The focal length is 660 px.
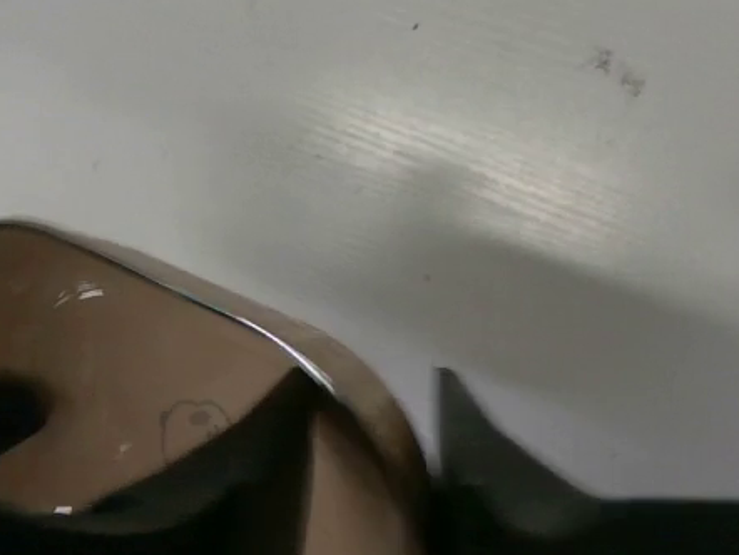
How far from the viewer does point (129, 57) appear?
14.07 inches

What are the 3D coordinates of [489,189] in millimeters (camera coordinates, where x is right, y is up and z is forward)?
(51, 37, 281)

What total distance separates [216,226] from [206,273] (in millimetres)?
26

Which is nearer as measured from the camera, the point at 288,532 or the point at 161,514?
the point at 161,514

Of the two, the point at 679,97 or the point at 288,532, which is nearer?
the point at 288,532

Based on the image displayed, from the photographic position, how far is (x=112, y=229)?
373 mm

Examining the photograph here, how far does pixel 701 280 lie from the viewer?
248 mm

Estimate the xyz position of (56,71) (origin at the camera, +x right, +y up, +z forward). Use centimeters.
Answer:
(-17.7, 11.6, 38.1)

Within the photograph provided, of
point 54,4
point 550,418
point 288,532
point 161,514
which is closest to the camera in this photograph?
point 161,514

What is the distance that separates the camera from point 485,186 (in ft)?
0.924

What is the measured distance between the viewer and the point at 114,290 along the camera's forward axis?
17.4 cm

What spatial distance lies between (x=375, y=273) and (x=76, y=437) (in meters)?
0.153

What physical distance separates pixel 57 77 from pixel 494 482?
15.03 inches

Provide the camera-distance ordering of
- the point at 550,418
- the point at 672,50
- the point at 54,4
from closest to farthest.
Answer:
1. the point at 672,50
2. the point at 550,418
3. the point at 54,4

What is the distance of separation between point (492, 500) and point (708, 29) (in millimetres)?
232

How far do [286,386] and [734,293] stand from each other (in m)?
0.195

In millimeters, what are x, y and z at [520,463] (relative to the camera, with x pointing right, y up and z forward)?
(21, -26, 89)

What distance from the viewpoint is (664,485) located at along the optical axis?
260mm

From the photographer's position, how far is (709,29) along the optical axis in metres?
0.240

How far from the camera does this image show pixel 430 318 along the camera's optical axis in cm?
29.8

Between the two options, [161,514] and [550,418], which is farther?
[550,418]

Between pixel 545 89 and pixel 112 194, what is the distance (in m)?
0.240

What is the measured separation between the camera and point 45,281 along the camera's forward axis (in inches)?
6.81
